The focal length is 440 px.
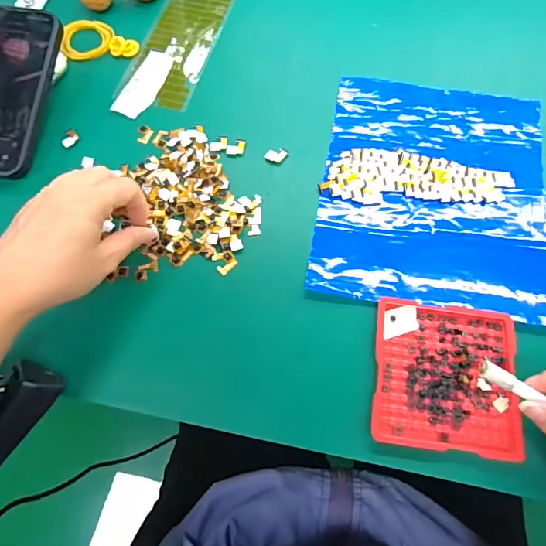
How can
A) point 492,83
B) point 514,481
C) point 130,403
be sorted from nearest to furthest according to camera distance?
point 514,481 < point 130,403 < point 492,83

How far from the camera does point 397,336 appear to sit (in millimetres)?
329

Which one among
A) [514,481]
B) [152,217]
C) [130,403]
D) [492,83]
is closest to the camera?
[514,481]

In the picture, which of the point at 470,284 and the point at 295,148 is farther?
the point at 295,148

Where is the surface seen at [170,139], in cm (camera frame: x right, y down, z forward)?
(-9.3, -12.4, 40.3)

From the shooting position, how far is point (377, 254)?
35.3 centimetres

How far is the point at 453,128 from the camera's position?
15.51 inches

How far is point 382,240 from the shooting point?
35.7 cm

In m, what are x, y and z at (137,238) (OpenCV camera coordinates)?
(-0.100, -0.027, 0.336)

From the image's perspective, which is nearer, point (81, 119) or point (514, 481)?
point (514, 481)

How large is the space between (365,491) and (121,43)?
47.3 centimetres

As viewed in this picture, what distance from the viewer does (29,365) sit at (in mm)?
315

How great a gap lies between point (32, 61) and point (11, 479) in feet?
2.453

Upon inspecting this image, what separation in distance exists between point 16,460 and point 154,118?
72.9 cm

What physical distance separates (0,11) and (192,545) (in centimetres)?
48.4

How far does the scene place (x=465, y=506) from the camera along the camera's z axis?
49.6cm

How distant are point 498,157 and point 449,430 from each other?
0.244 metres

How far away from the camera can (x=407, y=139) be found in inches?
15.51

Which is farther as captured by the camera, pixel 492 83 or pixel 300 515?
pixel 492 83

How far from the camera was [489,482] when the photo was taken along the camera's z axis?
291 mm

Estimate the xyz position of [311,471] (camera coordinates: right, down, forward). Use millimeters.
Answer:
(33, 160, 374)

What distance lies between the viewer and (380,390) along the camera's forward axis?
31.4 centimetres

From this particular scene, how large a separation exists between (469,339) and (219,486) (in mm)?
226
